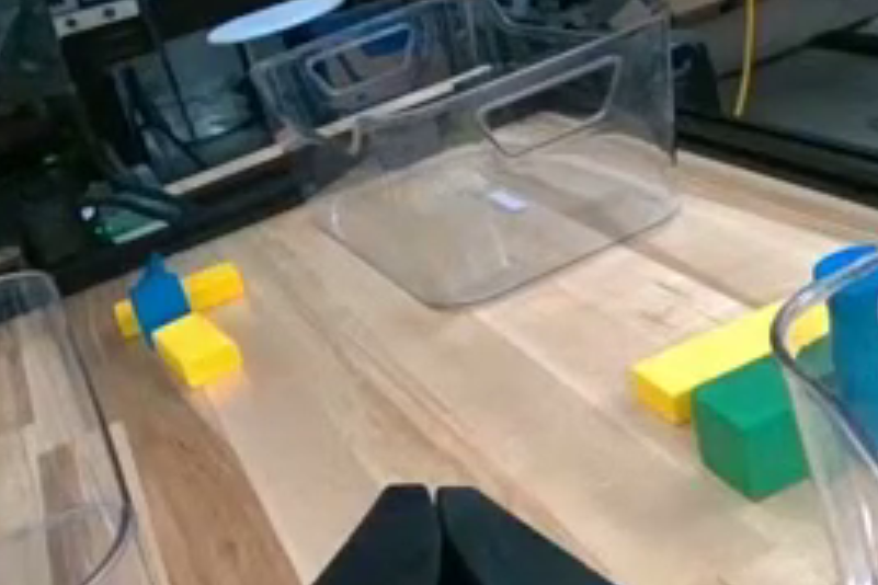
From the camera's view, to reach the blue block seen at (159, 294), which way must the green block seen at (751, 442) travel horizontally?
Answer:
left
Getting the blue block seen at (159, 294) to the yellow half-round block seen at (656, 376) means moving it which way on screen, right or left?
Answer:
right
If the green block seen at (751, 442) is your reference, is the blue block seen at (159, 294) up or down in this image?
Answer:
up
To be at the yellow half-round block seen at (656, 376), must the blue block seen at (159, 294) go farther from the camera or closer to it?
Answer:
closer
